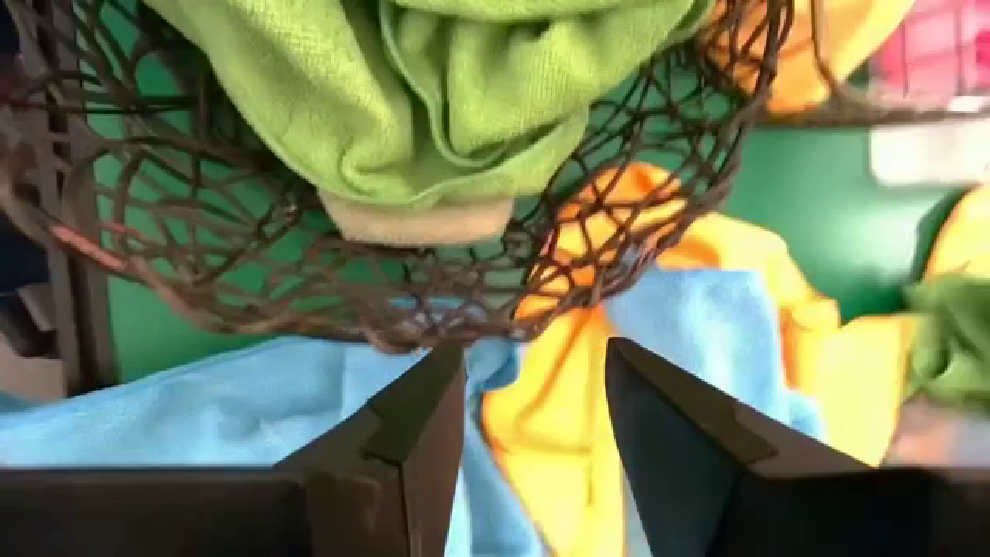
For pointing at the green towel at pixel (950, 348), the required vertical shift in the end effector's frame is down.
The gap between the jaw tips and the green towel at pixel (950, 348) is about 37.2cm.
